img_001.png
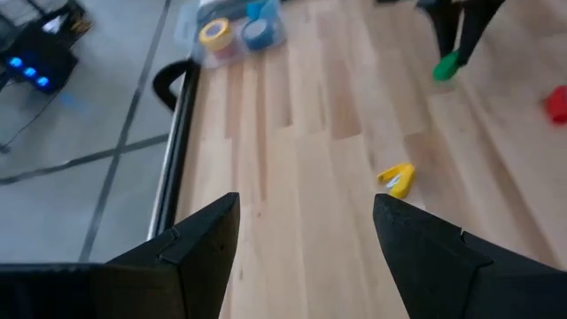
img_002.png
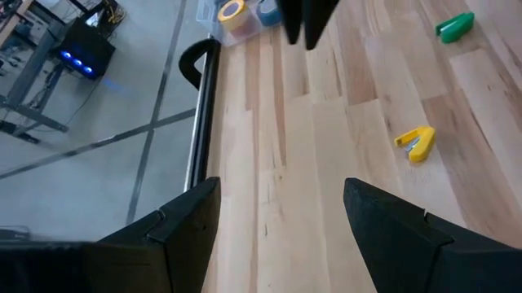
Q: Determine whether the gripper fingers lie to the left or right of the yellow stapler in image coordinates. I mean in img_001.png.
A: Left
